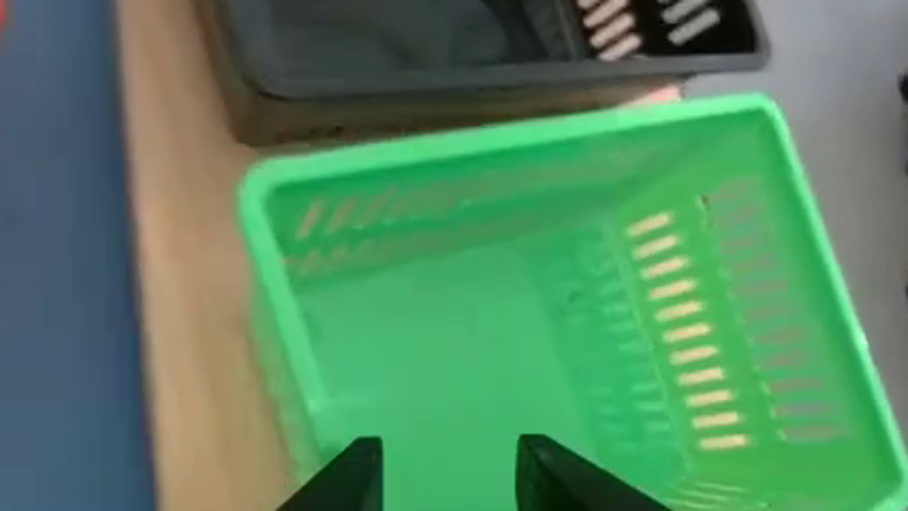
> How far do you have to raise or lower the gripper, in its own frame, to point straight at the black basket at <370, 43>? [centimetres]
6.9 up
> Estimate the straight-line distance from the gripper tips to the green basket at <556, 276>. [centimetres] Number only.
13.0
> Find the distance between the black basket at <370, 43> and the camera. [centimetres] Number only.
21.1
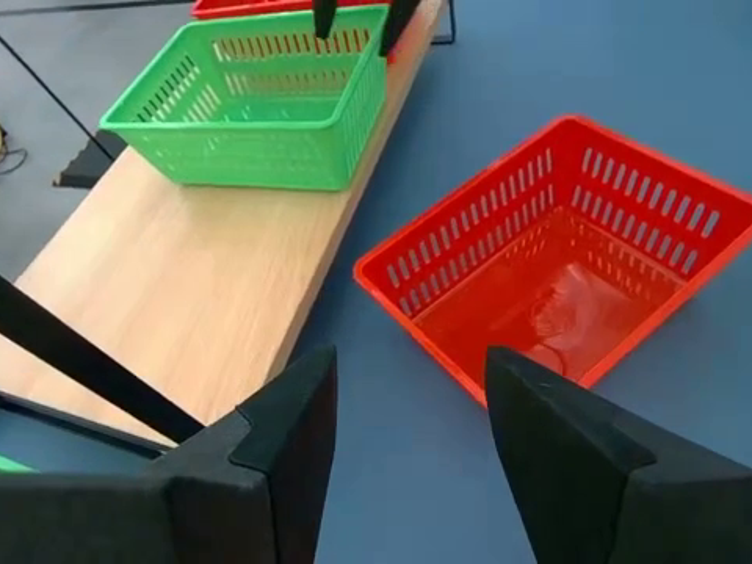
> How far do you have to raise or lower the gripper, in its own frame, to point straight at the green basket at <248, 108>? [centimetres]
5.1 up
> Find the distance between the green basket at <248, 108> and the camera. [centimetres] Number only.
38.2
